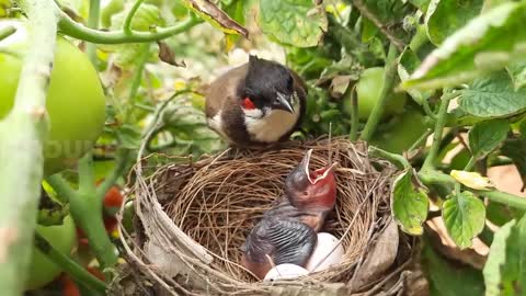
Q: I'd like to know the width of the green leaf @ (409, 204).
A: 0.7 inches
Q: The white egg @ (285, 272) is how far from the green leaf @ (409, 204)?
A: 3.9 inches
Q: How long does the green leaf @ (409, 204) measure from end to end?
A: 1.1 inches
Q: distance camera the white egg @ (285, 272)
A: 22.9 inches
